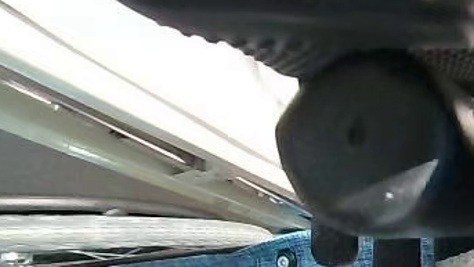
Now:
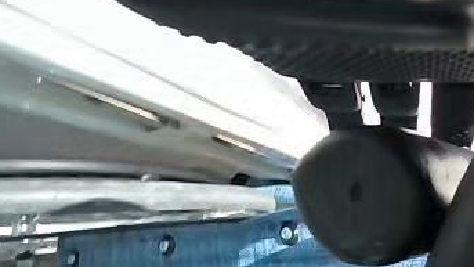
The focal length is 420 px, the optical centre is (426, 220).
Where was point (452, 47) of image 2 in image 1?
on the gripper
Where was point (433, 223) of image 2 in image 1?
moved
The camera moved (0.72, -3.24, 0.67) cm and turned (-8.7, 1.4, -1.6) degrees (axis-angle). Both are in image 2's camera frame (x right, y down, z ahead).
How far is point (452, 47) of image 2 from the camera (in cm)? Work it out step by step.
Same point in image 1: it moves with the camera, so can't triangulate
Depth by eye ≈ 6.5 cm
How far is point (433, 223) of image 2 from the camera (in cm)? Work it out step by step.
Same point in image 1: it moved, so can't triangulate
Depth by eye ≈ 8.3 cm
